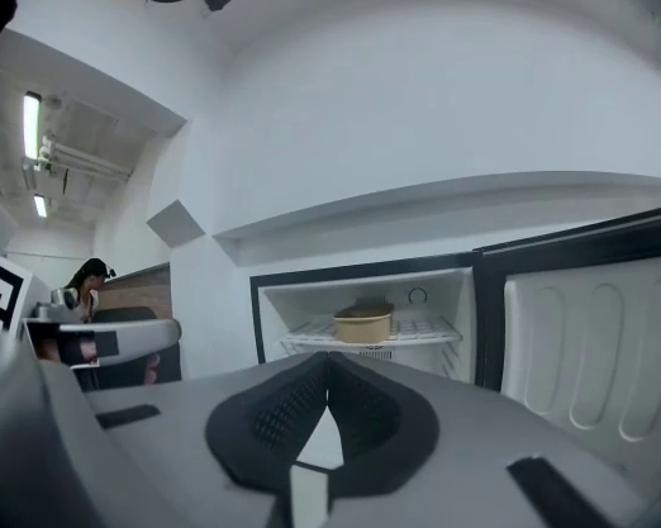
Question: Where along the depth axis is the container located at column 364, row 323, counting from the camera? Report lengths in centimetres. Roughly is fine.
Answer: I'd estimate 33 centimetres.

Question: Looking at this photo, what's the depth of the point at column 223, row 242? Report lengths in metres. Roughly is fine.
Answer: Depth: 0.88 metres.

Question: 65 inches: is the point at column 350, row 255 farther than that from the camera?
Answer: nope

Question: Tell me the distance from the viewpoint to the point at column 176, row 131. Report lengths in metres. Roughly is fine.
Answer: It's about 0.78 metres away.

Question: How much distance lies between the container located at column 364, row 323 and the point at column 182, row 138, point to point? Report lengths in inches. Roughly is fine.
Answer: They're about 47 inches apart.

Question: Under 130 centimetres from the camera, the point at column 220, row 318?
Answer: yep

